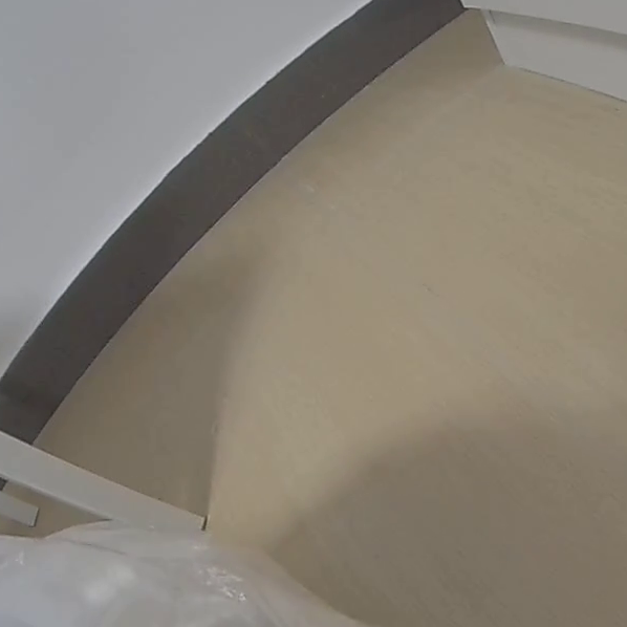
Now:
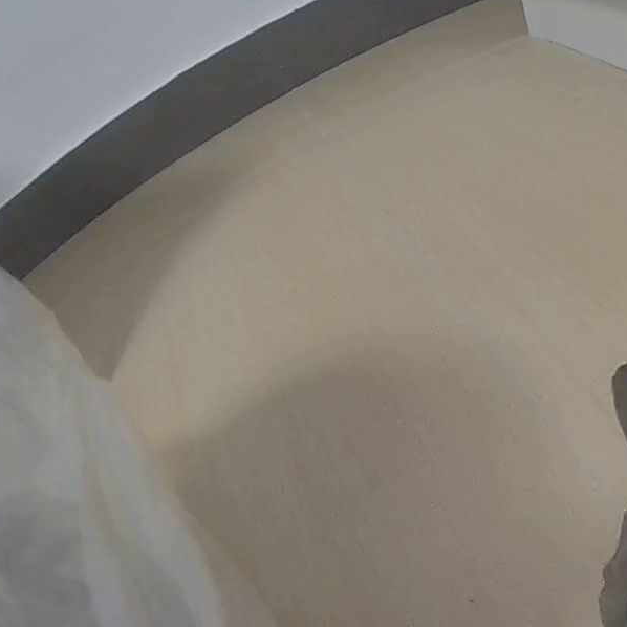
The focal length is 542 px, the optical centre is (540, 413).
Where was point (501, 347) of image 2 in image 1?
[581, 417]
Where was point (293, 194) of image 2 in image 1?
[327, 281]
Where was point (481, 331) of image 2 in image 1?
[559, 405]
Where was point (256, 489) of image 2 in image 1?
[399, 579]
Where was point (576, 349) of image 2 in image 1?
out of view
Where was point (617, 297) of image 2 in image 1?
out of view
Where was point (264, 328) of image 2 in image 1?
[352, 427]
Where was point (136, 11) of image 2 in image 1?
[111, 121]
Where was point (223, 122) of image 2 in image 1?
[222, 206]
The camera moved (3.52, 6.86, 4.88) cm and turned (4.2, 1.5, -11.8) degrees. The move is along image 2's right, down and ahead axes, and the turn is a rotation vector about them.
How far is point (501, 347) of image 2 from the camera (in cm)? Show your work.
In image 1: (581, 417)
Lens distortion: small
With the camera's turn undone = (581, 417) rotated by (-4.2, -1.5, 11.8) degrees = (561, 463)
Disparity in y = 463 - 347 = 116 px
Pixels from centre = 463 - 413 = 50 px
Depth = (focal length × move down - pixels from centre × move ahead) / disparity = (542 × 6.86 - 50 × 4.88) / 116 = (3718.12 - 244) / 116 = 3474.12 / 116 = 29.9 cm
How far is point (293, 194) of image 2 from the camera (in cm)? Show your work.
In image 1: (327, 281)
Lens distortion: too large to triangulate
Estimated depth ≈ 45.1 cm
